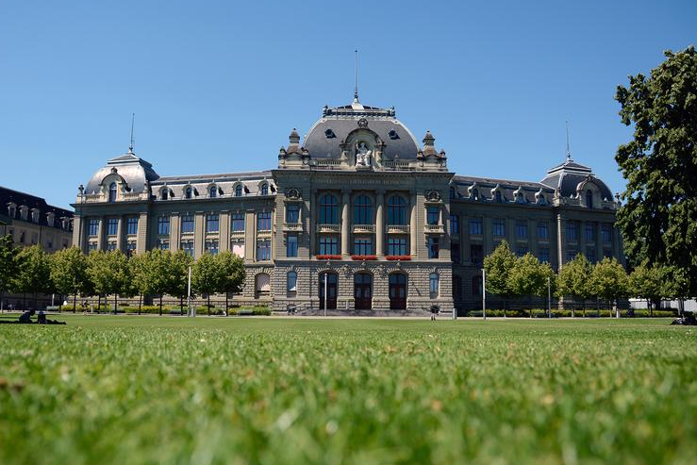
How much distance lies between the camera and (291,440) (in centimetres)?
271

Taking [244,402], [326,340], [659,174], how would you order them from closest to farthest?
[244,402], [326,340], [659,174]

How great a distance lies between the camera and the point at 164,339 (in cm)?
1220

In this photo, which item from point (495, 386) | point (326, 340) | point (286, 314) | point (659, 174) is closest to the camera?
point (495, 386)

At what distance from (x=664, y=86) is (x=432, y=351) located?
94.8 ft

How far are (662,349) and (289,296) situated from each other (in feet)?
206

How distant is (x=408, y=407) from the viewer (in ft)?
11.7

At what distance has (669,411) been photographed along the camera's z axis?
3.47 meters

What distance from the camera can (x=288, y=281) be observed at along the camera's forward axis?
70.7m

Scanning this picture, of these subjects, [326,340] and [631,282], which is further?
[631,282]

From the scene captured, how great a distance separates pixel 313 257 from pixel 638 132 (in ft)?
149

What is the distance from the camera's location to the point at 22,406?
12.1 ft

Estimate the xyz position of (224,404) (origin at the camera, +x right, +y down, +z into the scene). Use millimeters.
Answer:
(-811, 1126, 3842)

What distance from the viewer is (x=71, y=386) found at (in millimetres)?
4491

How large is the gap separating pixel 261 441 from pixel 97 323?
2979cm

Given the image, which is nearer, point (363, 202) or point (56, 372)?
point (56, 372)

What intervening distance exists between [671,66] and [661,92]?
4.58 feet

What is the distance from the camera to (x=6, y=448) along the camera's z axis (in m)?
2.58

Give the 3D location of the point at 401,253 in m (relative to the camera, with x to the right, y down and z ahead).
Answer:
(6.64, 2.61, 73.27)

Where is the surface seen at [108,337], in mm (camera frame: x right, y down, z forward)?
(-5077, 2218, 12428)

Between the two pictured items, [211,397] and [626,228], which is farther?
[626,228]

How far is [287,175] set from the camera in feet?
238

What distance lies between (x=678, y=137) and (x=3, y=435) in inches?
1291
